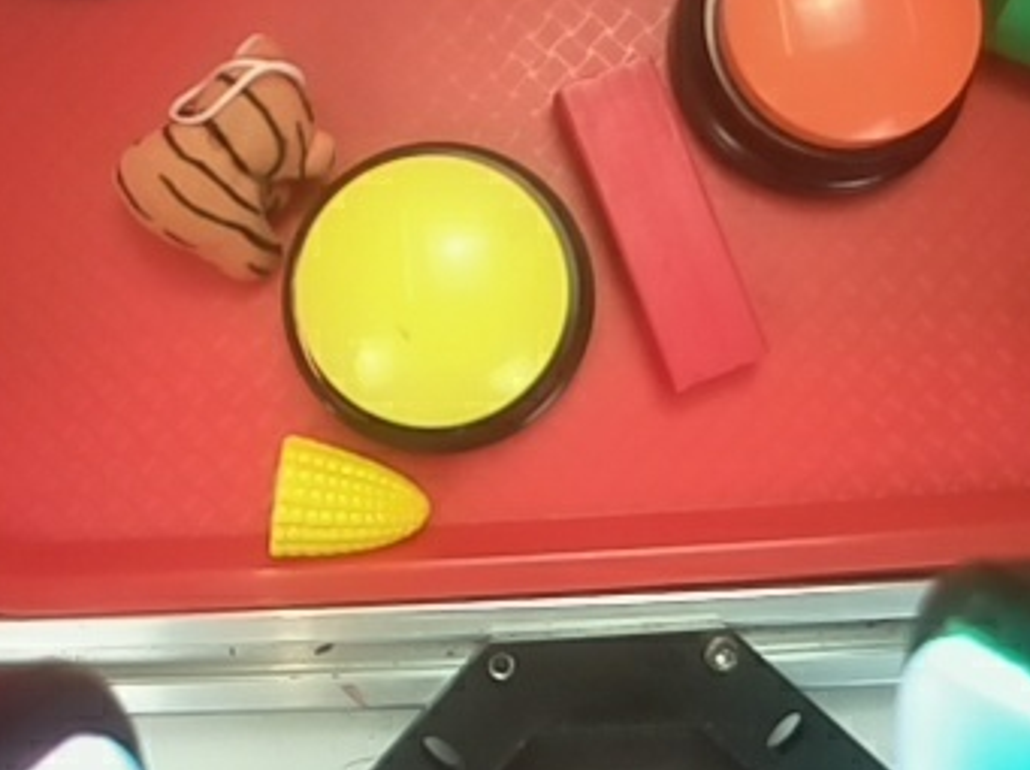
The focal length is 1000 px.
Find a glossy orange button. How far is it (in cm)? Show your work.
Position in the image: (841, 22)
Edge pixels: (705, 18), (983, 18)
Span in pixels = 983 − 705 = 278 px
Actual span ≈ 7.5 cm
Depth = focal length × actual span ÷ span in pixels = 1000 × 7.5 ÷ 278 = 27.0 cm
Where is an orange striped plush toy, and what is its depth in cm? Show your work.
Position in the image: (222, 164)
Edge pixels: (171, 239), (309, 100)
Span in pixels = √((309 − 171)² + (239 − 100)²) = 196 px
Actual span ≈ 5.2 cm
Depth = focal length × actual span ÷ span in pixels = 1000 × 5.2 ÷ 196 = 26.5 cm
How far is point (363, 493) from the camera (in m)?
0.268
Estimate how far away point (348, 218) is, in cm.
25.7
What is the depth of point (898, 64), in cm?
26.0
